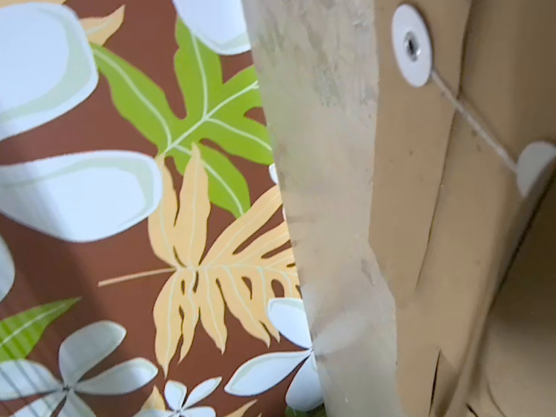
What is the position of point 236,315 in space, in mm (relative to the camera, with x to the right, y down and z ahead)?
(-39, 113, 599)

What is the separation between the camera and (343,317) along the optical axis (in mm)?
401

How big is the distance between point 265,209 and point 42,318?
0.207 meters

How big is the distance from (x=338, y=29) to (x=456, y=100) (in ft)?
0.335

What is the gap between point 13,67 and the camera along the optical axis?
411 mm

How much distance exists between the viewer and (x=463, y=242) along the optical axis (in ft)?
0.535

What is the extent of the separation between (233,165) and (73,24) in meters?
0.162

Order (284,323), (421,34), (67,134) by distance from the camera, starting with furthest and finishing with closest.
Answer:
(284,323) > (67,134) > (421,34)

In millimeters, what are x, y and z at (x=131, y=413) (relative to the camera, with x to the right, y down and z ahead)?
(-146, 209, 615)

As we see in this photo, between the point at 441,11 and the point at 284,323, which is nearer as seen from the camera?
the point at 441,11

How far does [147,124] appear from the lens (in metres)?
0.458

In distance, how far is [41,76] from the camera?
16.49 inches

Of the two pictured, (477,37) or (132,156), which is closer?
(477,37)

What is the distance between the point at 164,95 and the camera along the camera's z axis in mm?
450

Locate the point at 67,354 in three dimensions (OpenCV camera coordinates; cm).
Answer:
(-18.3, 12.7, 54.7)

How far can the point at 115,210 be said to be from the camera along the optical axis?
1.601ft

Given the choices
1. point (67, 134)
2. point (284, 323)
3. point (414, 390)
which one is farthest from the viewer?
point (284, 323)

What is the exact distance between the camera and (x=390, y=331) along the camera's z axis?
0.971 feet

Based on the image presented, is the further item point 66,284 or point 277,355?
point 277,355

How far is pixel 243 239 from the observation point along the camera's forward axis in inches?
21.55

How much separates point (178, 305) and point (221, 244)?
0.250ft

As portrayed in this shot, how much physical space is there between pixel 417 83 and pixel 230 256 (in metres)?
0.416

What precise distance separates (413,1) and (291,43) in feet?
0.521
